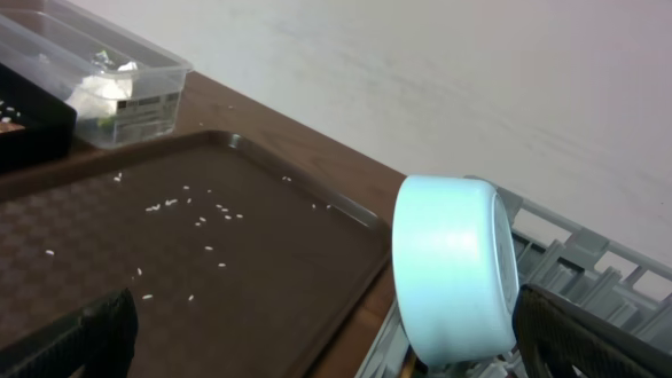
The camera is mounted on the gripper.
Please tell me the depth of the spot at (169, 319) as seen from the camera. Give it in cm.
26.8 centimetres
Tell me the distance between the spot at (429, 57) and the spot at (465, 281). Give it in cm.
45.4 centimetres
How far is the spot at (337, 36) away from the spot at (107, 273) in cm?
48.7 centimetres
